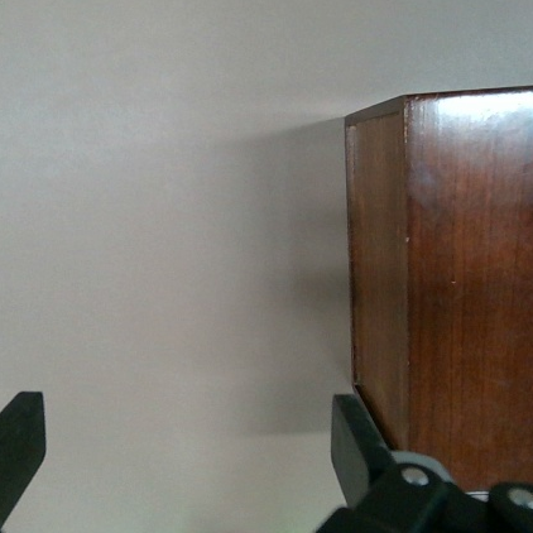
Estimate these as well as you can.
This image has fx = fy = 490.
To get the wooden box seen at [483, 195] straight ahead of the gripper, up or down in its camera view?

up

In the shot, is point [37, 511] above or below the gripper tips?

below

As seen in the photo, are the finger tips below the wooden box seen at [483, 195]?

yes

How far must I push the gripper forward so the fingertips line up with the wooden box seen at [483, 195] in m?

0.231 m

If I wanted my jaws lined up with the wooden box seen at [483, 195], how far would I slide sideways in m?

0.220 m right

